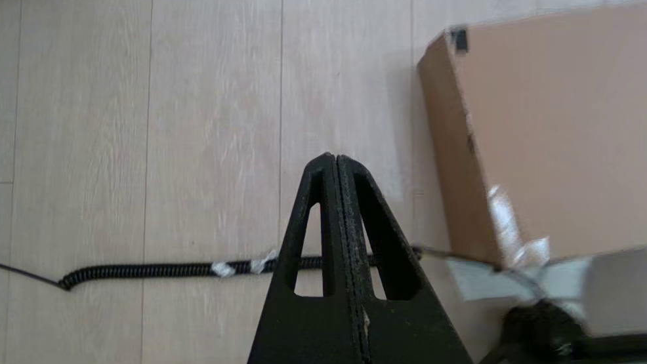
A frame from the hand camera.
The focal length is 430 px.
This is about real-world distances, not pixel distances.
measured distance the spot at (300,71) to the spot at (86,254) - 40.1 cm
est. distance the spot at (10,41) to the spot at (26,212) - 24.8 cm
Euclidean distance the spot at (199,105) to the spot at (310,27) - 20.1 cm
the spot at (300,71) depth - 63.1 cm
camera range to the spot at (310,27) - 63.5 cm
